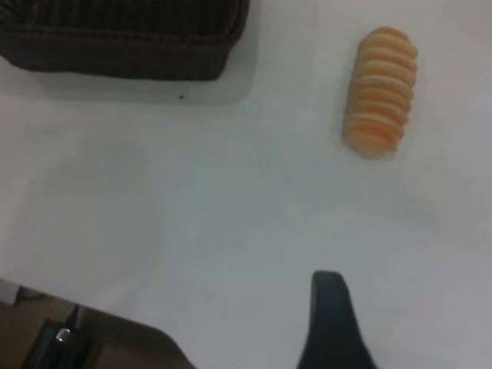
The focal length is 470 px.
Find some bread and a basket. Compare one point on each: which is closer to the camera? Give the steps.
Bread: at (385, 69), depth: about 47.9 cm
Basket: at (174, 40), depth: about 42.9 cm
Compare the depths: 42.9 < 47.9
Closer: basket
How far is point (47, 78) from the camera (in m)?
0.546
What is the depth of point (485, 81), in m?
0.513
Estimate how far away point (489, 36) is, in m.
0.535
